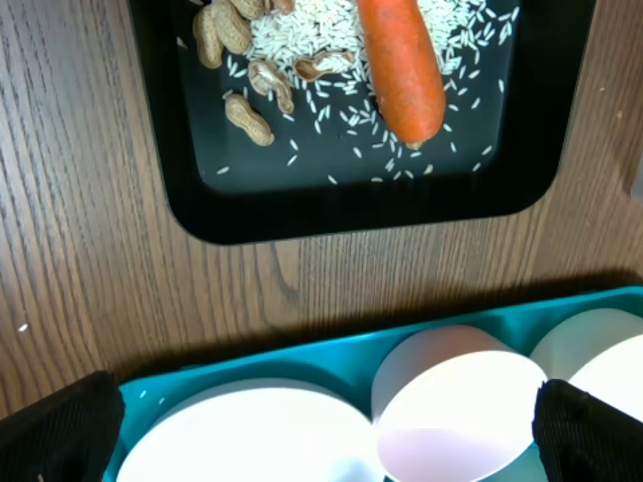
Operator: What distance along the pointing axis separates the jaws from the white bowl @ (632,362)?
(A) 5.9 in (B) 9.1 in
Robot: (A) 5.9 in
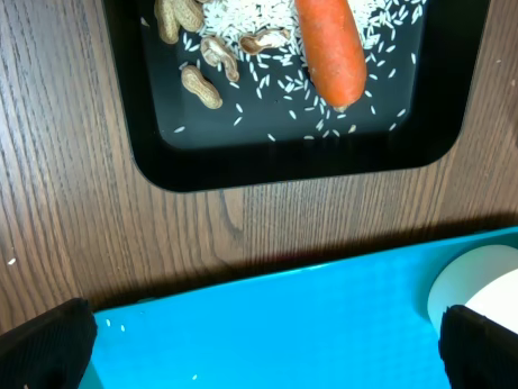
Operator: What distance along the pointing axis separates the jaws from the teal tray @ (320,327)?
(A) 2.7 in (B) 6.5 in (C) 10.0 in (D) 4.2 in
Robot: (B) 6.5 in
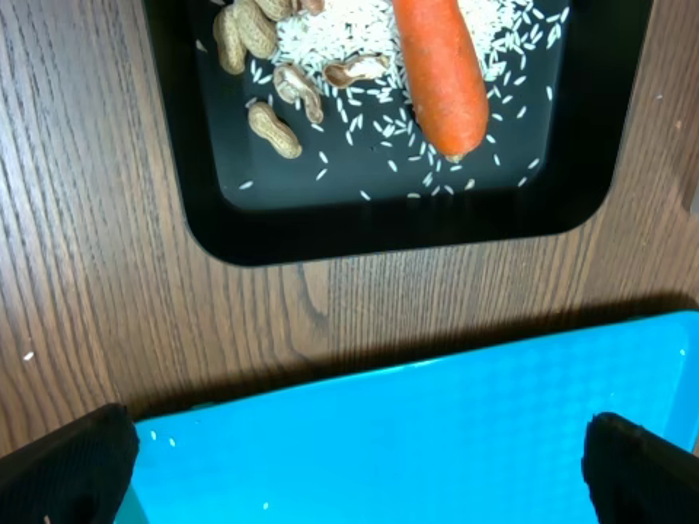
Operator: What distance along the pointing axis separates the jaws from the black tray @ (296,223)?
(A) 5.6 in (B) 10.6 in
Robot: (A) 5.6 in
